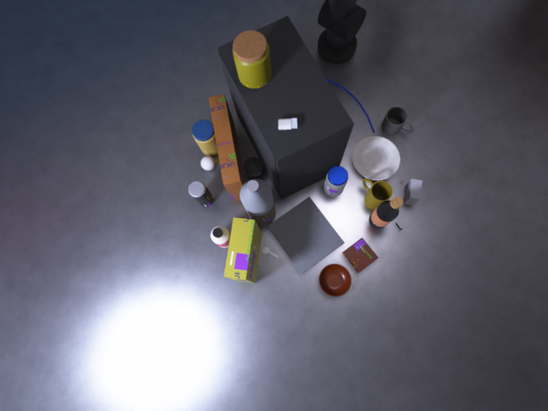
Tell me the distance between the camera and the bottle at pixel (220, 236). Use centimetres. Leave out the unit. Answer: 108.9
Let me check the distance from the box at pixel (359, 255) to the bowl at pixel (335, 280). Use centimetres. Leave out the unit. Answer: 11.1
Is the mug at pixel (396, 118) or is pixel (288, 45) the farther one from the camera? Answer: mug at pixel (396, 118)
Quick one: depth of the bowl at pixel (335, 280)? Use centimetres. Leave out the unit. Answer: 114.9
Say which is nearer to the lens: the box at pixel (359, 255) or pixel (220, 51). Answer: pixel (220, 51)
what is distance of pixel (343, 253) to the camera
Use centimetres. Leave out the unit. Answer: 116.2
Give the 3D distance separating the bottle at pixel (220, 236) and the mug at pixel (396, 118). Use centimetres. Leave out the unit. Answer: 72.9
